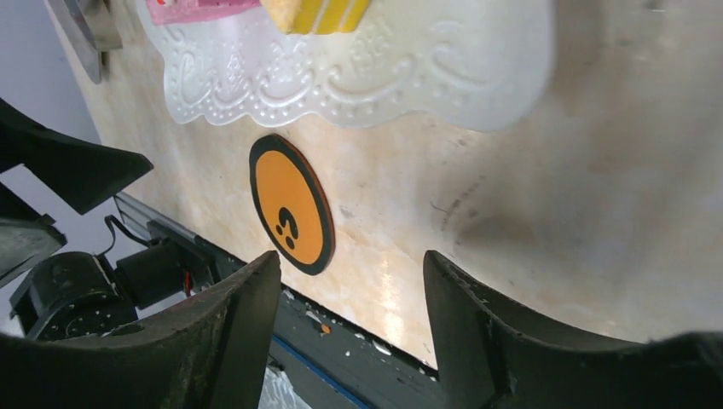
Along the viewing direction, how far away is pixel (227,31), in m?
0.203 m

Along the viewing direction, how far away is pixel (578,247), in m?
0.114 m

Along the viewing direction, how far away is pixel (495,223), in m?
0.132 m

Along the viewing direction, how far away is pixel (239,230), in m?
0.304 m

Along the viewing direction, how far away is pixel (240,317), in m?
0.097 m

